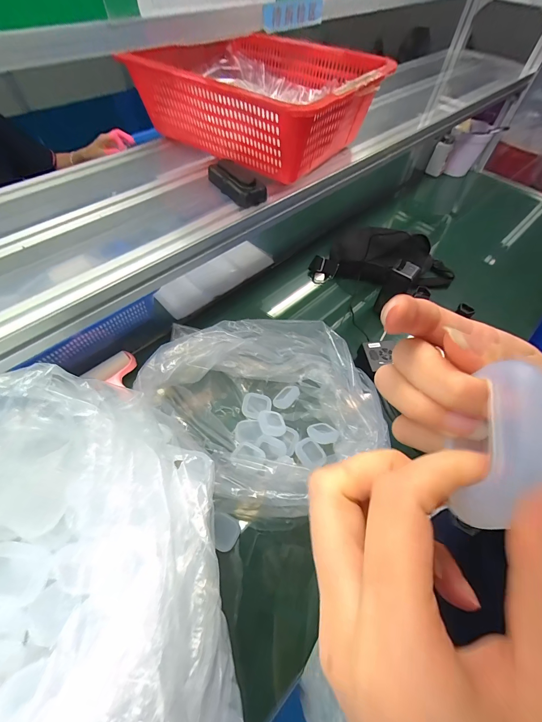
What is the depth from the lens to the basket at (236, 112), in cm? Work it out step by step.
Opposite edges: (115, 57), (369, 105)
True size across the line of sight ~ 43.8 cm
Apparent size = sqrt((369 - 115)**2 + (105 - 57)**2) = 258 px
Focal length ~ 300 px
Distance from the camera = focal length * true size / apparent size = 300 * 43.8 / 258 = 50.9 cm
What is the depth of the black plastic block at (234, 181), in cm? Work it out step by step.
Opposite edges: (212, 163), (262, 203)
True size across the line of sight ~ 9.9 cm
Apparent size = sqrt((262 - 212)**2 + (203 - 163)**2) = 64 px
Distance from the camera = focal length * true size / apparent size = 300 * 9.9 / 64 = 46.4 cm
